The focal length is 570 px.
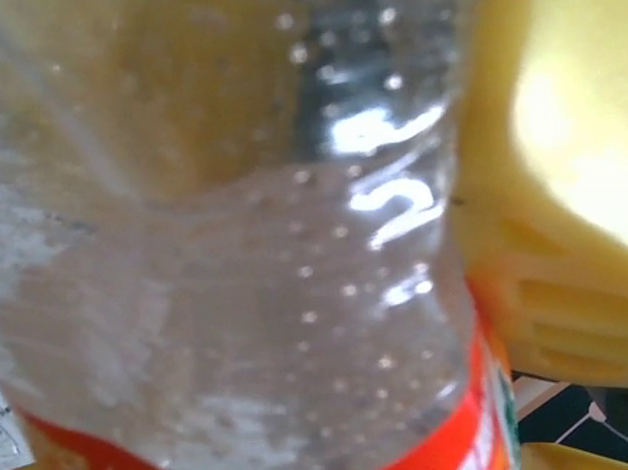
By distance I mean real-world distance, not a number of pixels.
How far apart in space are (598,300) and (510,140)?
0.075 feet

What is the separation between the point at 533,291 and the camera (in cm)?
5.3

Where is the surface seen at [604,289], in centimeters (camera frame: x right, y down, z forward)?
(2.4, 0.4, 4.6)

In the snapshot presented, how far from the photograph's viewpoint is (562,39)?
0.123ft

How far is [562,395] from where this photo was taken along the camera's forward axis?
63.5 cm

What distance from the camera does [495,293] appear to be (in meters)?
0.054

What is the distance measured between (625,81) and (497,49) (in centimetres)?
1.0

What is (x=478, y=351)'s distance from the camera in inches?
2.09

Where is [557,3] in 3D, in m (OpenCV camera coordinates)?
(0.016, -0.016, 0.039)

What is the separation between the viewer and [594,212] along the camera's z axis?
0.039m

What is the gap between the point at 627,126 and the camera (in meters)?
0.040

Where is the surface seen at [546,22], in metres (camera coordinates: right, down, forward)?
(0.015, -0.014, 0.037)

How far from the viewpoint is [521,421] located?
64.2 centimetres

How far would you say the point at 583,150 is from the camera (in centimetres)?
3.8
